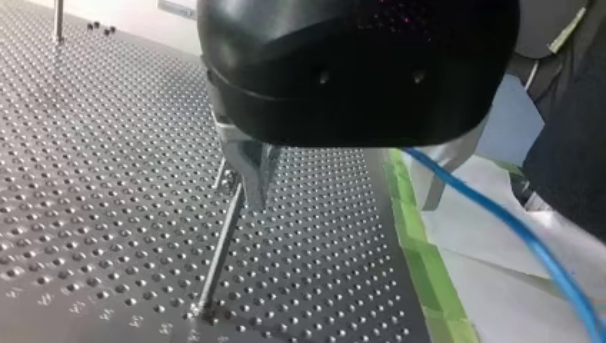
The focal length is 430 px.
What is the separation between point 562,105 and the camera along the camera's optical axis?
871 mm

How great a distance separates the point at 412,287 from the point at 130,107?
41.5cm

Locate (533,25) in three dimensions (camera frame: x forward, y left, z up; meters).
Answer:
(1.222, -0.633, 0.449)

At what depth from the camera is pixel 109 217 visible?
37.7cm

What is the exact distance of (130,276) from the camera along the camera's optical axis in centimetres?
32.7

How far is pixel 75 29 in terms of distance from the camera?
0.756 meters

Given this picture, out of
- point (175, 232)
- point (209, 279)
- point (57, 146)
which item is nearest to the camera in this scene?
point (209, 279)

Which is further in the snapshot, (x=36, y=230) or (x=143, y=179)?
(x=143, y=179)

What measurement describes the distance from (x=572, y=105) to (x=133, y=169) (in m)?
0.798

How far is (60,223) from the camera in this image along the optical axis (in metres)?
0.351

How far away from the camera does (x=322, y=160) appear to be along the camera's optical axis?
62.6cm

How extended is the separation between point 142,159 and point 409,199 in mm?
353

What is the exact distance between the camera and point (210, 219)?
1.374 feet

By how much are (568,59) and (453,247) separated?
94.3 centimetres

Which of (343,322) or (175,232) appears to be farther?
(175,232)

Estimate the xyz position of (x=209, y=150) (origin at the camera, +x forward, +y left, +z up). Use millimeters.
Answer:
(540, 122, 43)

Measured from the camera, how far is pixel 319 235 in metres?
0.458

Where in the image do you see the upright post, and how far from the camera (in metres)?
[222, 247], 0.294 metres
